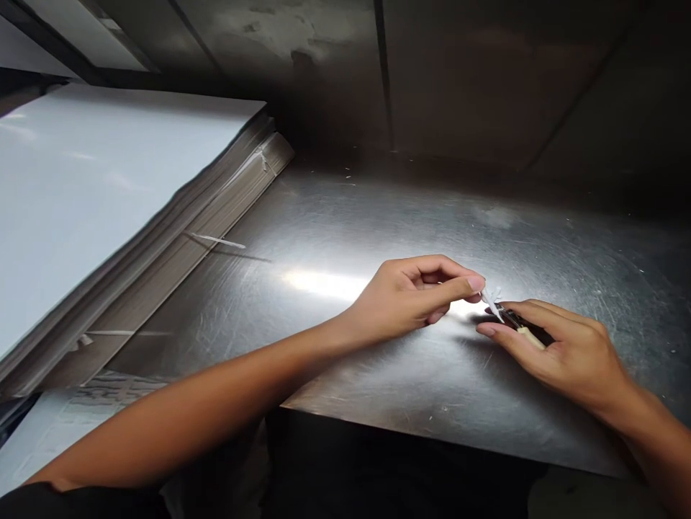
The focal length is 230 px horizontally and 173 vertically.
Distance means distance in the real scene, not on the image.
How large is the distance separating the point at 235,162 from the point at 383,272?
0.316 metres

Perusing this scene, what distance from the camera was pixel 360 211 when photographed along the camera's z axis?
1.241 feet

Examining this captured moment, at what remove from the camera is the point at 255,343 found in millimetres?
314

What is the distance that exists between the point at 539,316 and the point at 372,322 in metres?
0.148

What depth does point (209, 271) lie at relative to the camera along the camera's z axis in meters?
0.384

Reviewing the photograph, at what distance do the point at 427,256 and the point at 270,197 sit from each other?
332 mm

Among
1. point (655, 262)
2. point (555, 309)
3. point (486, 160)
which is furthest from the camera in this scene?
point (486, 160)

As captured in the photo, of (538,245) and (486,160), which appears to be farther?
(486,160)

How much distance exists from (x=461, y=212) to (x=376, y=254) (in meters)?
0.168

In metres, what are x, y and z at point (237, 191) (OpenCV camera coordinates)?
(-0.149, -0.132, 0.396)

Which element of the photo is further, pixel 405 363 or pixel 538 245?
pixel 538 245

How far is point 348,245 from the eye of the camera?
1.139 ft

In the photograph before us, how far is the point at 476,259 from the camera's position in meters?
0.288

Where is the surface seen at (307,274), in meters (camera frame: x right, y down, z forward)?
(-0.048, 0.028, 0.342)

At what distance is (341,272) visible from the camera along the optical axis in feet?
1.081

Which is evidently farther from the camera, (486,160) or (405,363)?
(486,160)

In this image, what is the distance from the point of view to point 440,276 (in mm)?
215

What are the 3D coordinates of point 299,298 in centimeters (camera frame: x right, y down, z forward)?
(-5.5, 6.7, 32.7)

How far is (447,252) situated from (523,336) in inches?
6.69

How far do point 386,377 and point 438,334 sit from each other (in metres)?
0.084

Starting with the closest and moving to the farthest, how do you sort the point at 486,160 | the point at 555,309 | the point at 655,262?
1. the point at 555,309
2. the point at 655,262
3. the point at 486,160

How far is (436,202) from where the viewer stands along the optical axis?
353mm

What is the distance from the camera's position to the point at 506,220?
0.308 meters
